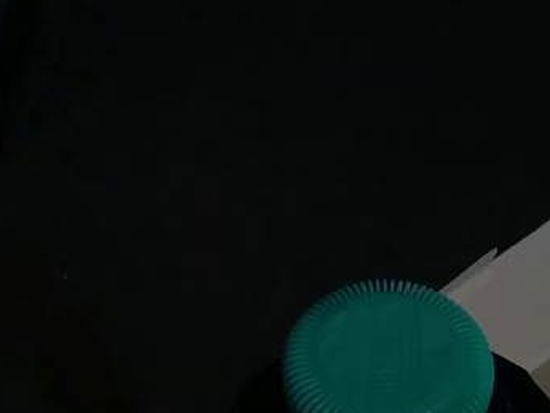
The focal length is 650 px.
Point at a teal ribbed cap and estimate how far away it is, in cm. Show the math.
Position in the image: (388, 362)
Opposite edges: (286, 389), (491, 389)
Apparent size = 491 − 286 = 205 px
Actual size ≈ 2.7 cm
Depth = focal length × actual size ÷ apparent size = 650 × 2.7 ÷ 205 = 8.6 cm
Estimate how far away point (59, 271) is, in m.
0.54
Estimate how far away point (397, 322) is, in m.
0.09
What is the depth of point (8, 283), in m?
0.54
